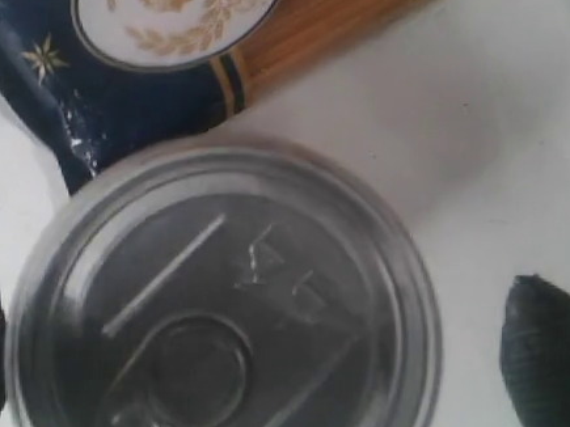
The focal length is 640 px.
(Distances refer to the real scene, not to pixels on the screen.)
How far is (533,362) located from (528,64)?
17.3cm

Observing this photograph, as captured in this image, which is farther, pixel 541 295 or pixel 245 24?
pixel 245 24

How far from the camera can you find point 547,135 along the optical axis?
0.255 m

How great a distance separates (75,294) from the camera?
0.393ft

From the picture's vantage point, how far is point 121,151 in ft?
0.680

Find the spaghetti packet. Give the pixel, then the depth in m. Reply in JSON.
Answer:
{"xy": [210, 11], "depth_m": 0.207}

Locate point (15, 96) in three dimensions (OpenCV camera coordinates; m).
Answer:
(-0.086, -0.037, 0.200)

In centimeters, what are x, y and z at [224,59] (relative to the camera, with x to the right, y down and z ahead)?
(-2.0, -5.1, 20.9)

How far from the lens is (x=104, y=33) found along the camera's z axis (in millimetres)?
201

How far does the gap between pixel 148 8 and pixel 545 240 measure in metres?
0.169

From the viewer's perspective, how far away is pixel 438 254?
24.8 centimetres

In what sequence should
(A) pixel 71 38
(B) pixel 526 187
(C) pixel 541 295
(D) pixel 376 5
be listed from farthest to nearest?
(B) pixel 526 187 → (D) pixel 376 5 → (A) pixel 71 38 → (C) pixel 541 295

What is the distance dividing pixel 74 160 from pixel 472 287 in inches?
5.94

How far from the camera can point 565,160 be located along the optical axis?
0.256m

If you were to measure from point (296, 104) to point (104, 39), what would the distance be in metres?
0.076

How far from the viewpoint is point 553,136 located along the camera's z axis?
255 millimetres

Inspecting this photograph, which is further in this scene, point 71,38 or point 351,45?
point 351,45

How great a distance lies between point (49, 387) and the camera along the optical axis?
0.385 ft
